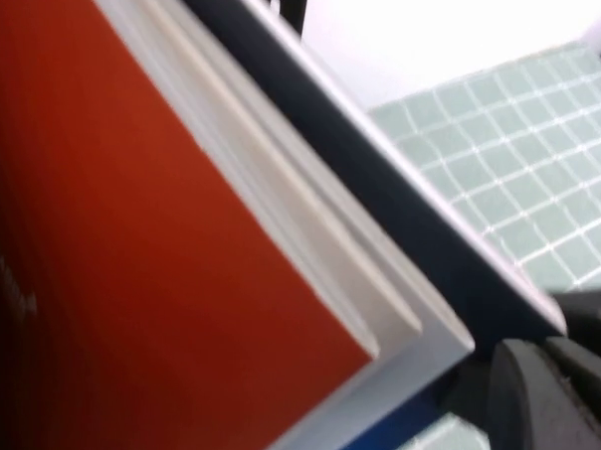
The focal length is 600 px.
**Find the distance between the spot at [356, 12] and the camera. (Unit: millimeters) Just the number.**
480

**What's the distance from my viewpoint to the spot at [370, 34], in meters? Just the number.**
0.518

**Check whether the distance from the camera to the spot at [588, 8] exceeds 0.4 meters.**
yes

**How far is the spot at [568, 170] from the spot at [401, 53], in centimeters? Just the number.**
26.3

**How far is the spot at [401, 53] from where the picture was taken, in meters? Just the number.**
0.577

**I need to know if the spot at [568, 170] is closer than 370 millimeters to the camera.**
no

